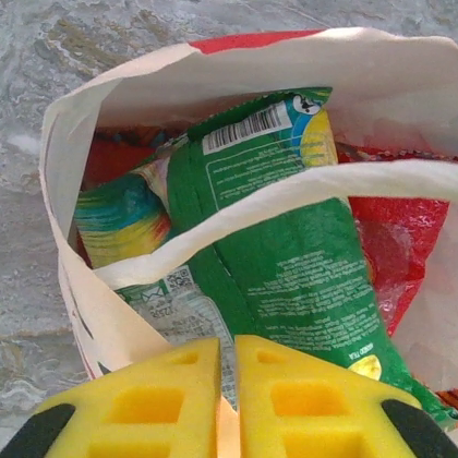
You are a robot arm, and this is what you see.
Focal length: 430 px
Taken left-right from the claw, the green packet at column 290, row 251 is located 0.9 inches to the right.
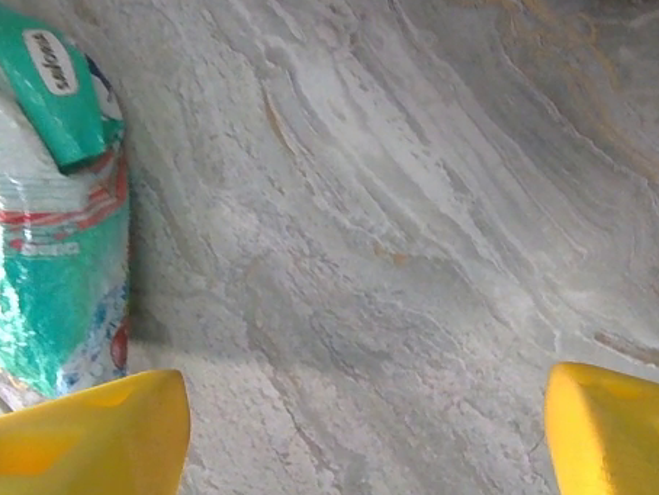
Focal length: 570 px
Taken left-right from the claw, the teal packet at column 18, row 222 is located 4.1 inches to the left.
